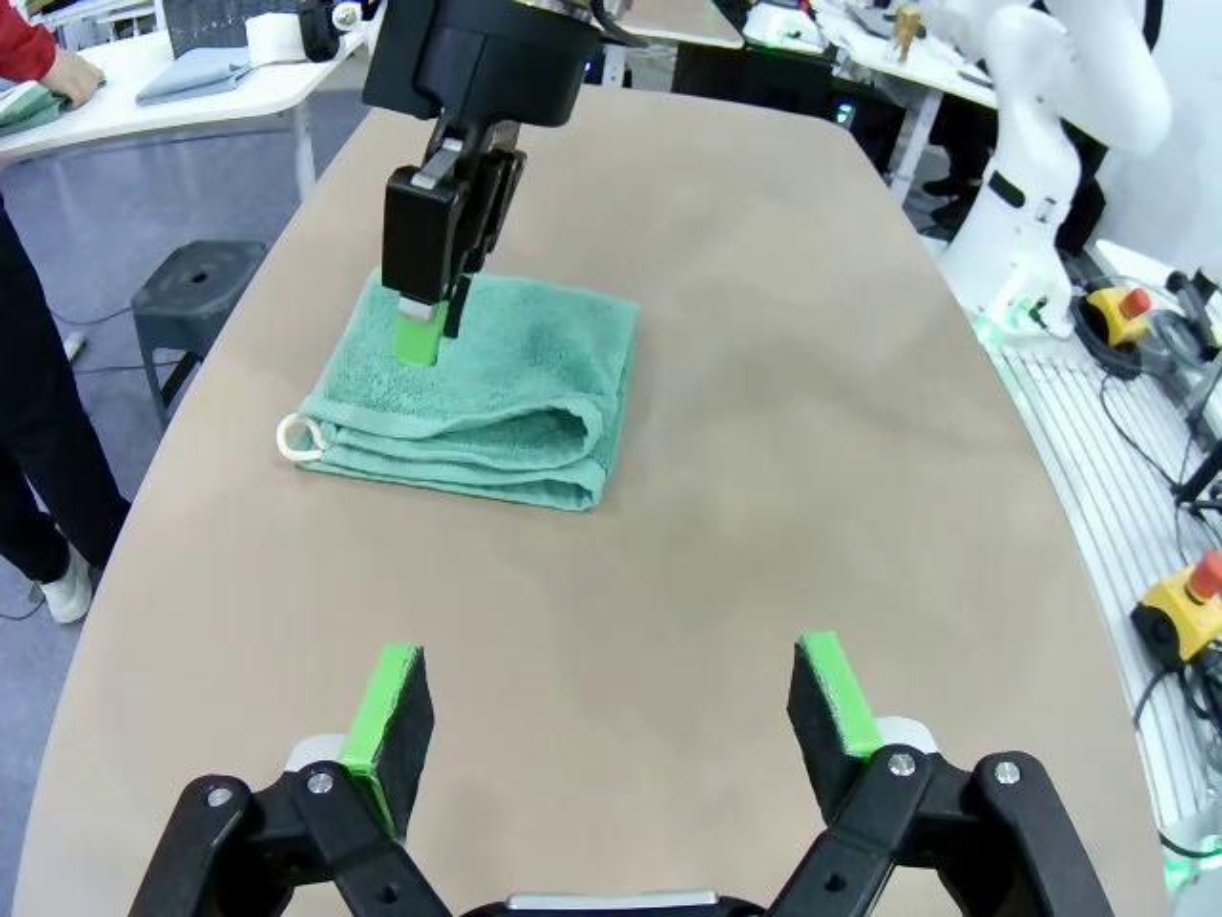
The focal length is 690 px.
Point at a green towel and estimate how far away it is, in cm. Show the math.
Position in the image: (516, 419)
Opposite edges: (330, 361), (624, 406)
Span in the image = √((624 − 330)² + (406 − 361)²) = 297 px
Physical span ≈ 18.2 cm
Distance from the camera = focal length × physical span ÷ span in the image = 690 × 18.2 ÷ 297 = 42.3 cm
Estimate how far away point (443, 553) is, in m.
0.347
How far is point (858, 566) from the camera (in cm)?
36.9
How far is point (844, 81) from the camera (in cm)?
232.1
